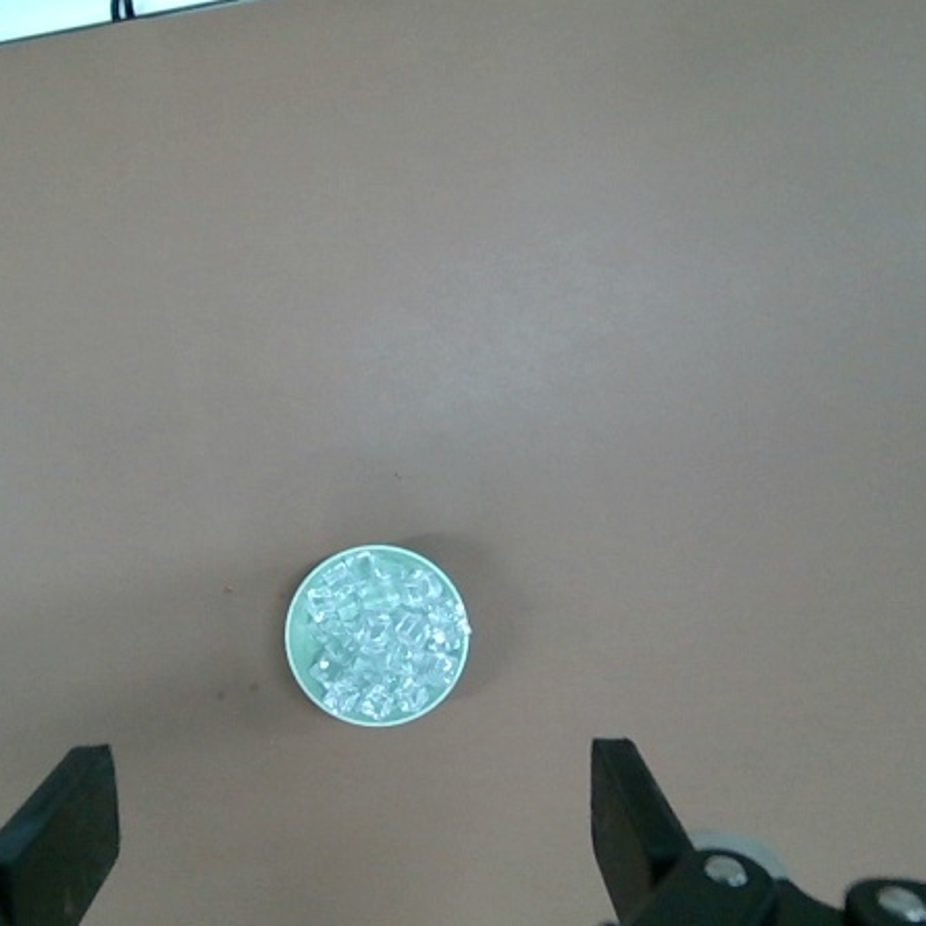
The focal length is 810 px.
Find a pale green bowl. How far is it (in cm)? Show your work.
Position in the image: (300, 658)
Opposite edges: (286, 636), (471, 636)
Apparent size = 471 − 286 = 185 px
Physical size ≈ 13.6 cm
Depth = focal length × physical size / apparent size = 810 × 13.6 / 185 = 59.5 cm
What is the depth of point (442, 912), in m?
0.65
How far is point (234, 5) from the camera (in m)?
0.62
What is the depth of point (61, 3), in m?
0.62
